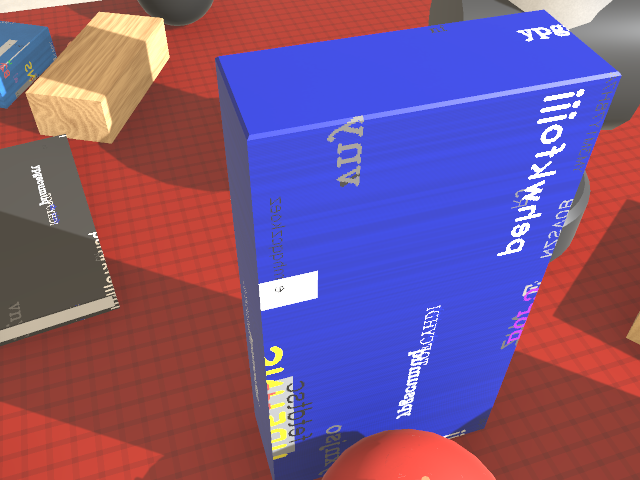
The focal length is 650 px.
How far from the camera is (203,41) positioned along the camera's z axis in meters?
0.525

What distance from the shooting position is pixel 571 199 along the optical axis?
18.9cm

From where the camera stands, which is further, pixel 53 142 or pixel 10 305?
pixel 53 142

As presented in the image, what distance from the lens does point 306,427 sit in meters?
0.236

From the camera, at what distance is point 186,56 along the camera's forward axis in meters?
0.508

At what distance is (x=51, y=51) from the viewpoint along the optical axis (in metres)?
0.493

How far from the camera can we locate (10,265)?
13.18 inches

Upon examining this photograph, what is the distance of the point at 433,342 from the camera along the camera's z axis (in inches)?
8.73

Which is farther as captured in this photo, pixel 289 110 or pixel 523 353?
pixel 523 353

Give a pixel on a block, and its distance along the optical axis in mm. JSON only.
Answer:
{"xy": [99, 77], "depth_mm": 424}

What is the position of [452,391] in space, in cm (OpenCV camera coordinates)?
(5.1, 5.9, 25.1)

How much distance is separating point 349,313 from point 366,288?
0.036 feet

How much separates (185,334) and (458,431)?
0.137 metres

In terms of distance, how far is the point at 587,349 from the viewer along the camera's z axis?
0.317 meters

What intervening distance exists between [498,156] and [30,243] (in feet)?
0.885

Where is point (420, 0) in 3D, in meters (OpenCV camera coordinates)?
(0.090, -0.215, 0.582)

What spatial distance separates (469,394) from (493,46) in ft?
0.472

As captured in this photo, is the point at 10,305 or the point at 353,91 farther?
the point at 10,305
